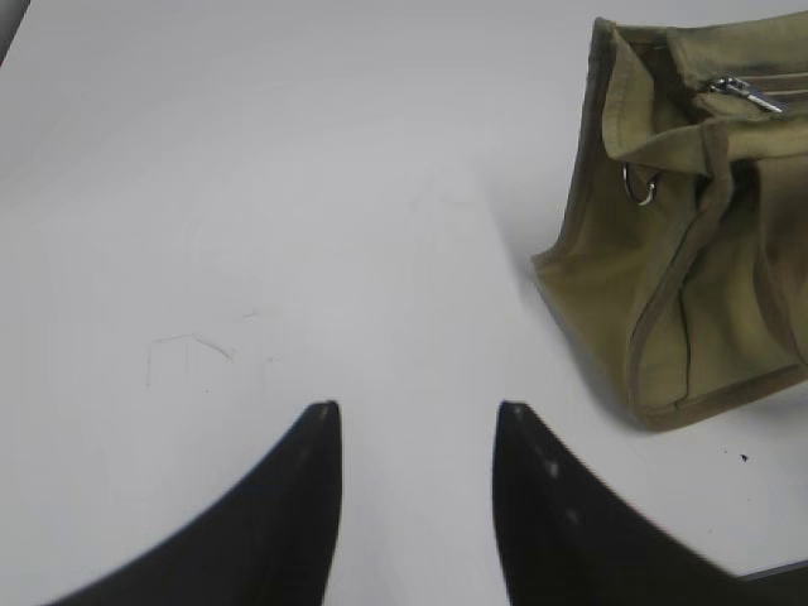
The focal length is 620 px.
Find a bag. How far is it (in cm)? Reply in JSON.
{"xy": [674, 270], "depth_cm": 31.4}
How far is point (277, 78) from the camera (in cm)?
70.5
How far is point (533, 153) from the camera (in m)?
0.606
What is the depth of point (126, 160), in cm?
61.0
